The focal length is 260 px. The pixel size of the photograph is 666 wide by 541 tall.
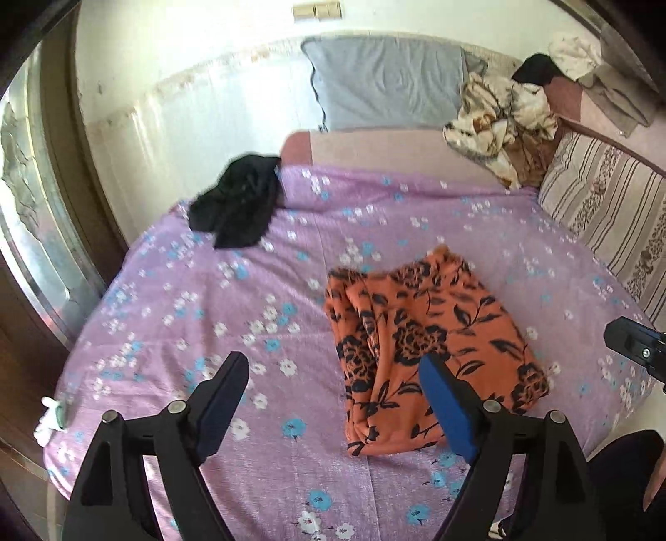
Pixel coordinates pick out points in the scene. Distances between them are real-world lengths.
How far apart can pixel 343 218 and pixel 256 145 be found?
20.77 inches

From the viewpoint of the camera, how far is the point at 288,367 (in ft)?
1.047

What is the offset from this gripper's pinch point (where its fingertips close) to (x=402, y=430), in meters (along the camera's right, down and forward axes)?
(0.058, 0.084, 0.049)

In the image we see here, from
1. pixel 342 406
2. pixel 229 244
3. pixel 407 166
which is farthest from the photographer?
pixel 407 166

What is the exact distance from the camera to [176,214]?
750 mm

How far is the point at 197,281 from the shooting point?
1.596ft

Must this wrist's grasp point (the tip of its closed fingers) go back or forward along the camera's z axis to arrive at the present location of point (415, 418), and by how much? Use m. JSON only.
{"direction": "forward", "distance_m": 0.059}

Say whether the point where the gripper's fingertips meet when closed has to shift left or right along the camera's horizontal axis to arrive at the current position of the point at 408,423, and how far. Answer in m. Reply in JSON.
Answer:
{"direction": "right", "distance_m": 0.064}

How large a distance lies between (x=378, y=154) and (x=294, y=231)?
332 millimetres

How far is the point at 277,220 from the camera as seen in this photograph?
62.5 centimetres

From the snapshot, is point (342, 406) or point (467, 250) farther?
point (467, 250)

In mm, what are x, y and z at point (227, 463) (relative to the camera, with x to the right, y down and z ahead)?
(-114, 195, 213)

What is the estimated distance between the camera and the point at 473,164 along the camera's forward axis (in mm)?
630

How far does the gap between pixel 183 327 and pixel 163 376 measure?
106 mm

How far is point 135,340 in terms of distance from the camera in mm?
369

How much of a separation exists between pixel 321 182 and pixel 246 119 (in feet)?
1.482

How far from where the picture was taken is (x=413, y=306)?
32.3 cm

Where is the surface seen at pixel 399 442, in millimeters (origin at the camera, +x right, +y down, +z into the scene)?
(57, 131, 180)

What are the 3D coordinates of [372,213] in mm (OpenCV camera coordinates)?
(101, -181, 617)

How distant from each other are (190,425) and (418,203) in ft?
2.276

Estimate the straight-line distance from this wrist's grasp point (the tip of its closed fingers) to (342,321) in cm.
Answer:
17.3

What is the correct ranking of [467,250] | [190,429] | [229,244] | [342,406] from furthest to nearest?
[229,244] → [467,250] → [342,406] → [190,429]

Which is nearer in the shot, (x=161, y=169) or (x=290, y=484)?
(x=290, y=484)

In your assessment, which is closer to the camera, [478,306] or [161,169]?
[478,306]

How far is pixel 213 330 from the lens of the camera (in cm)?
37.7

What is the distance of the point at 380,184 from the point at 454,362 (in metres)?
0.540

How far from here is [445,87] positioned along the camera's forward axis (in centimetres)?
61.4
